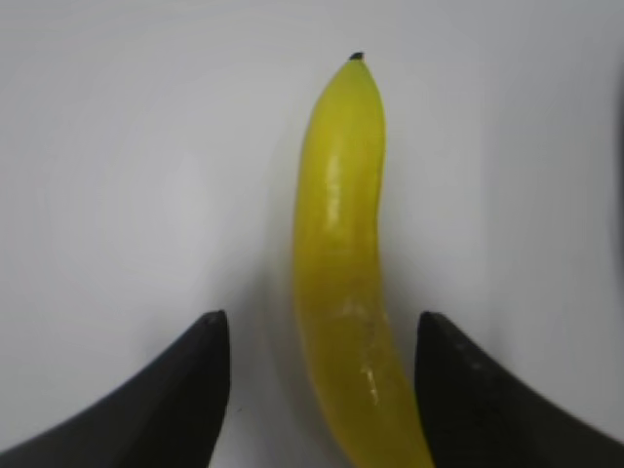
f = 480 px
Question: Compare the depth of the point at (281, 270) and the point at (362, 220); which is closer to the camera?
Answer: the point at (362, 220)

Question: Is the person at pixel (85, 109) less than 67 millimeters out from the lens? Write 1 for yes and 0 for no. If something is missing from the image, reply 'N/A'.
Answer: N/A

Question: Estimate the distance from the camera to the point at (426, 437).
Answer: ~111 millimeters

